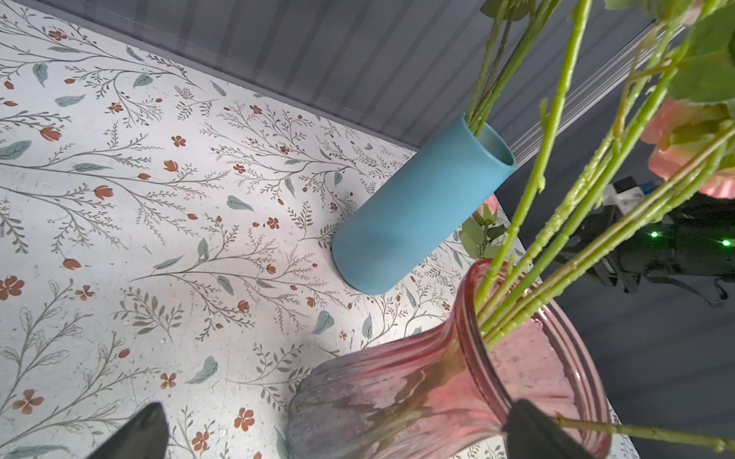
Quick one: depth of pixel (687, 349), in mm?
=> Maybe 624 millimeters.
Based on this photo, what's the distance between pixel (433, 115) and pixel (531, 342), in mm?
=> I'd say 577 millimeters.
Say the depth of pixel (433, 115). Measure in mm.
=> It's roughly 724 millimeters from the lens.
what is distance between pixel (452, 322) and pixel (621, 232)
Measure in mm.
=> Roughly 109 millimeters.
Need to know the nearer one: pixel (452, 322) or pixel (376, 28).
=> The nearer one is pixel (452, 322).
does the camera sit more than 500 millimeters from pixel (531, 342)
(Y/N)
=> N
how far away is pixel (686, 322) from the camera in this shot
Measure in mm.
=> I'd say 628 millimeters.
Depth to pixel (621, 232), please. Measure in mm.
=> About 206 millimeters from the camera.
